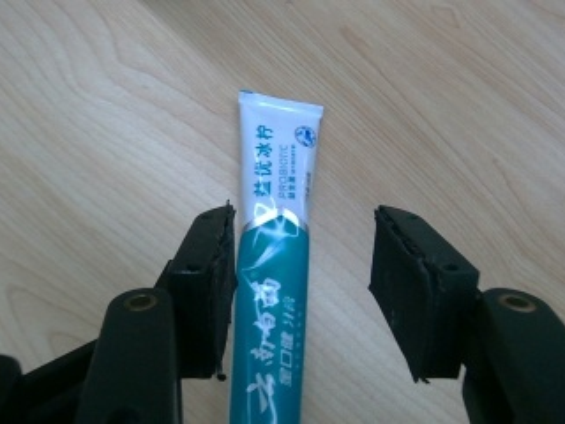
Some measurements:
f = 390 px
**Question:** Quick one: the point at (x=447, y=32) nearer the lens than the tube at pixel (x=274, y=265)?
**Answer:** No

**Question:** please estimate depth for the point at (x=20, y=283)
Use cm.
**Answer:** The camera is 17.5 centimetres from the point at (x=20, y=283).

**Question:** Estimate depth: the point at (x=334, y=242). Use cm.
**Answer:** I'd estimate 19.9 centimetres.

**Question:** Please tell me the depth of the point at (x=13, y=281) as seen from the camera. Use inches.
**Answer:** The depth is 6.9 inches.

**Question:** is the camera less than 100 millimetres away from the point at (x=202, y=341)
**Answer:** Yes

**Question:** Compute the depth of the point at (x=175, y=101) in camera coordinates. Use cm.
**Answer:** Approximately 20.3 centimetres.

